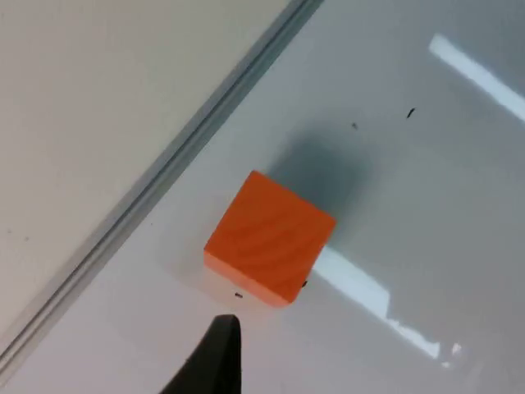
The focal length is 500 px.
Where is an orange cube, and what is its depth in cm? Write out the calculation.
Location: (265, 245)
Edge pixels: (224, 214), (311, 266)
Size in pixels = √((311 - 224)² + (266 - 214)²) = 101 px
Actual size ≈ 4.9 cm
Depth = focal length × actual size / size in pixels = 500 × 4.9 / 101 = 24.3 cm
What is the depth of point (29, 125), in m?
0.301
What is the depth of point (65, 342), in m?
0.268
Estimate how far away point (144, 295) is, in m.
0.279
